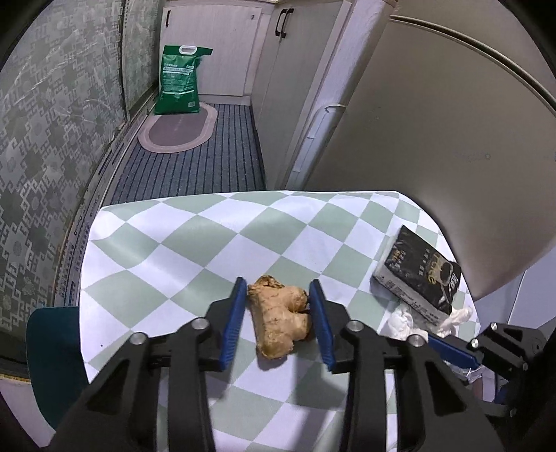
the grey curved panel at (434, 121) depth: 18 centimeters
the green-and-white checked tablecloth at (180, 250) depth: 12 centimeters
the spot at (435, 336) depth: 10 centimeters
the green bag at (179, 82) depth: 85 centimeters
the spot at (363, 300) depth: 14 centimeters
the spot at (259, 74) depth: 90 centimeters
